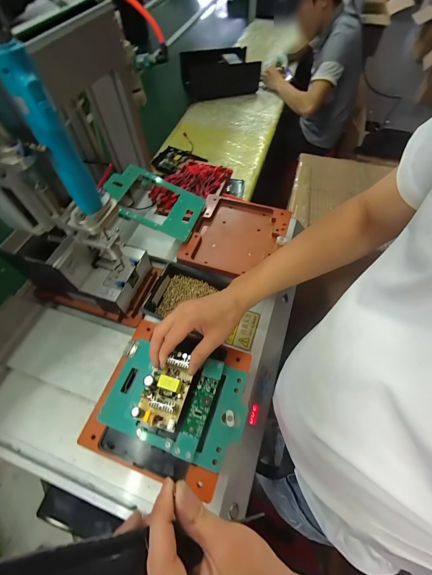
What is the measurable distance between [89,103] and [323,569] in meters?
1.292

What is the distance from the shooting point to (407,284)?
237 mm

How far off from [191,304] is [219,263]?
18.5cm

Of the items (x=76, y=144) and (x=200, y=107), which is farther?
(x=200, y=107)

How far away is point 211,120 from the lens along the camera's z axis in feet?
3.873

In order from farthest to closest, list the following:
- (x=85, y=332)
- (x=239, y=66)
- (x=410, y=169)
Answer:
(x=239, y=66) → (x=85, y=332) → (x=410, y=169)

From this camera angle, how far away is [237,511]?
0.377m

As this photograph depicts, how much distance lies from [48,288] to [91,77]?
0.420m

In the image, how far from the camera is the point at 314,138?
4.679ft

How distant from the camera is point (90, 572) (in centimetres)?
15.9

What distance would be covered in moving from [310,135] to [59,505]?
1.723m

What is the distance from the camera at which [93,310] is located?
20.29 inches

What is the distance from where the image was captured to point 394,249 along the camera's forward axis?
279 millimetres

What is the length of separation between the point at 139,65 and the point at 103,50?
0.115m

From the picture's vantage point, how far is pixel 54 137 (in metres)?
0.262

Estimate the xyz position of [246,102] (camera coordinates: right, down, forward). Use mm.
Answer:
(142, -853, 1197)

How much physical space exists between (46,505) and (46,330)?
31.8 centimetres

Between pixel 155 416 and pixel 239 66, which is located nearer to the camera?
pixel 155 416

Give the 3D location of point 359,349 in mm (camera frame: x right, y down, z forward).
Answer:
(147, 63, 265)

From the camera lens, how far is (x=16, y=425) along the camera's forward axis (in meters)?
0.427

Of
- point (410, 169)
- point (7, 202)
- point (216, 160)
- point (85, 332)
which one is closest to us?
point (410, 169)

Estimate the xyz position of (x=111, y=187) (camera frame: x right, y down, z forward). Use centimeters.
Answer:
(-22.0, -21.1, 54.6)

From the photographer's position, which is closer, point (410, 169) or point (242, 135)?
point (410, 169)
